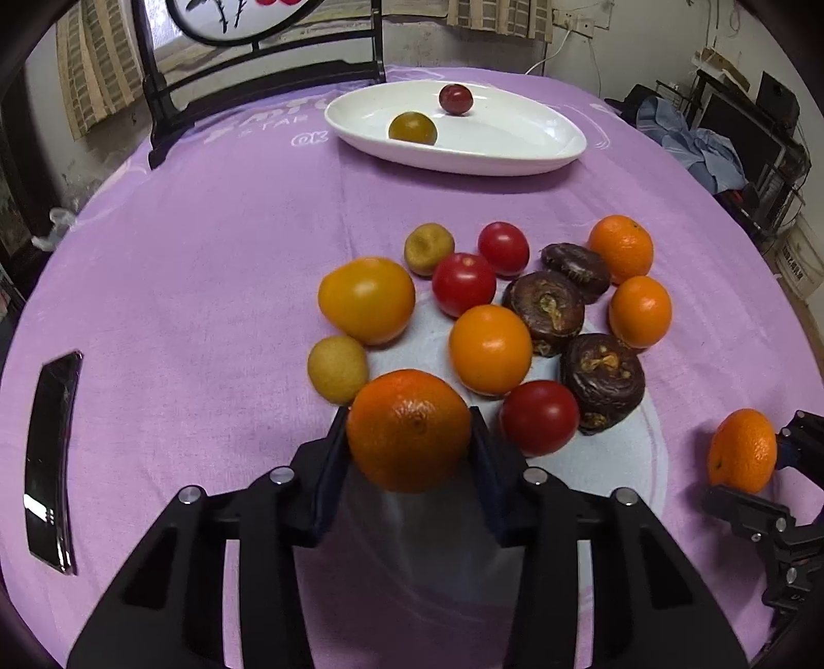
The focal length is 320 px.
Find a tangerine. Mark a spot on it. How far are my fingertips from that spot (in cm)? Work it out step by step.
Where the fingertips would meet: pixel (406, 421), depth ≈ 13.1 cm
Tangerine: pixel (410, 430), depth ≈ 9.2 cm
Forward = object depth − fingertip depth = 9.2 − 13.1 = -3.9 cm
Right of the fingertips ≈ 0.1 cm
Down from the fingertips ≈ -0.8 cm
Total distance = √(forward² + right² + down²) = √((-3.9)² + 0.1² + (-0.8)²) = 4.0 cm
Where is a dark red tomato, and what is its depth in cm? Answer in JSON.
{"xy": [456, 99], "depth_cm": 27.3}
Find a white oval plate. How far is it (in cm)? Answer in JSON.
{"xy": [515, 160], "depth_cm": 18.1}
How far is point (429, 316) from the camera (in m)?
0.15
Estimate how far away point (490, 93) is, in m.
0.30
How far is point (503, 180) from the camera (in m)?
0.22
